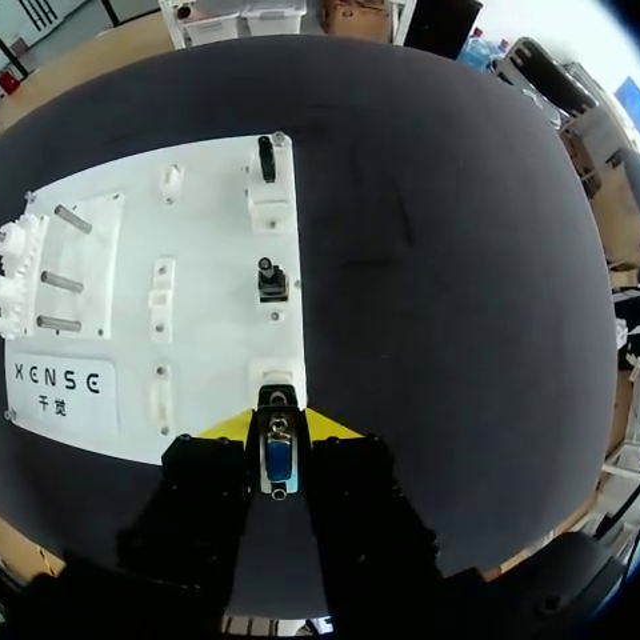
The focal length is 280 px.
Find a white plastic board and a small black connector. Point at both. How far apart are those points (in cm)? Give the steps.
White plastic board: pixel (215, 200), depth ≈ 19.0 cm
Small black connector: pixel (270, 280), depth ≈ 15.4 cm
Difference in the image plane ≈ 7.7 cm
Depth difference = 19.0 - 15.4 = 3.6 cm
Distance = √(difference in the image plane² + depth difference²) = √(7.7² + 3.6²) = 8.5 cm
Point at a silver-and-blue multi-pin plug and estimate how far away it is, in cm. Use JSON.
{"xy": [278, 460], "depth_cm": 9.2}
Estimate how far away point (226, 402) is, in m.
0.172
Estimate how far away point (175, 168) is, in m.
0.180
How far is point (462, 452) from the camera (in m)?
0.175
